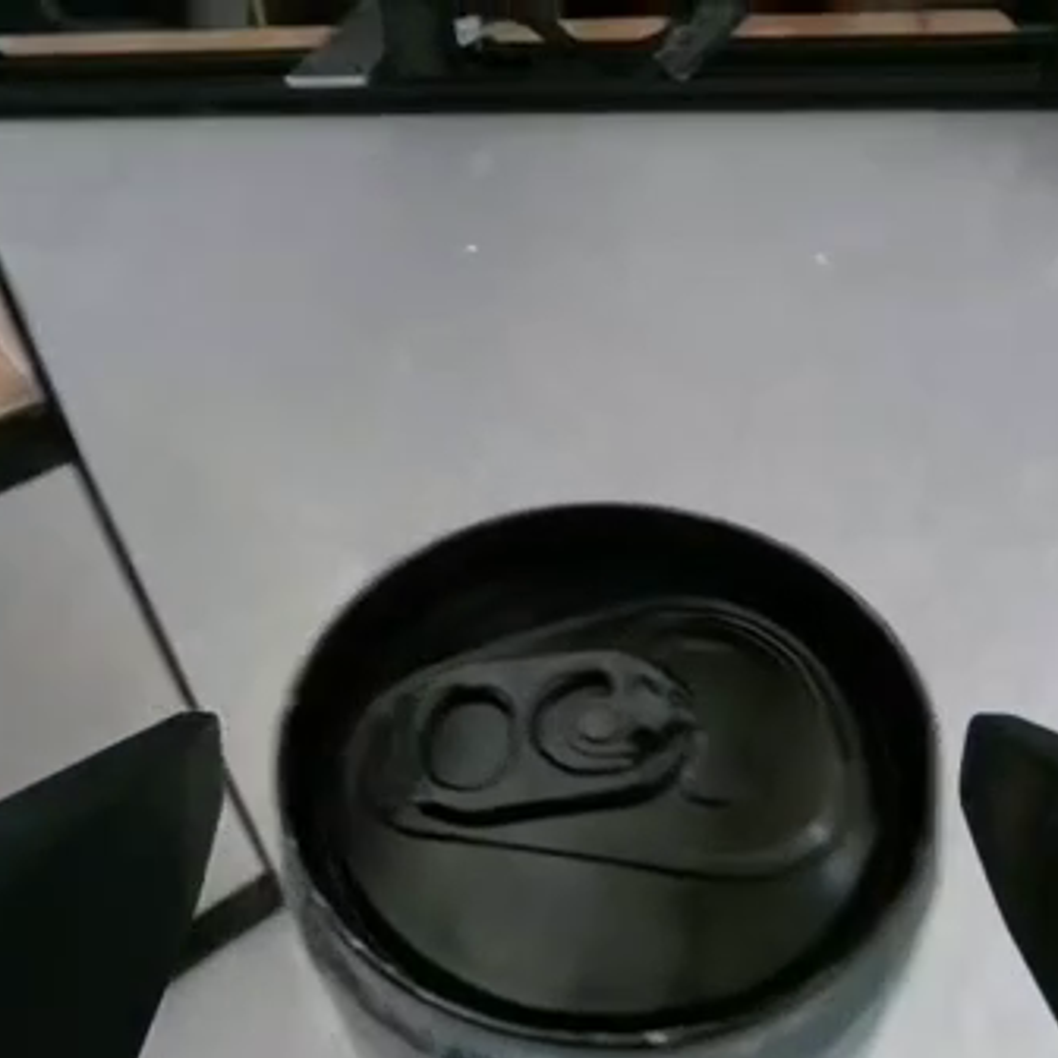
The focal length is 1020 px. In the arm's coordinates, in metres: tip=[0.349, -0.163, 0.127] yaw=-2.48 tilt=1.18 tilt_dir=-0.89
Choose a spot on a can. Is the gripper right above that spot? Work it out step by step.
Can: pixel (612, 728)
Spot straight below the gripper: (585, 755)
Offset right in the picture: about 0.001 m
Offset up in the picture: about -0.013 m, ignoring height (the point only appears above the landing spot because of the viewpoint)
Picture right, in the arm's axes = (cos(yaw), sin(yaw)) = (cos(-2.48), sin(-2.48)) = (-0.789, -0.614)
Picture up, in the arm's axes = (-sin(yaw), cos(yaw)) = (0.614, -0.789)
Move = offset right * picture right + offset up * picture up = 0.001 * (-0.789, -0.614) + (-0.013) * (0.614, -0.789) = (-0.009, 0.010) m
Goal = tip + move = (0.349, -0.163) + (-0.009, 0.010) = (0.340, -0.153) m
Distance to move = sqrt((-0.009)^2 + 0.010^2) = 0.013 m
Lined up (within 0.02 m)? 0.013 < 0.02, so yes
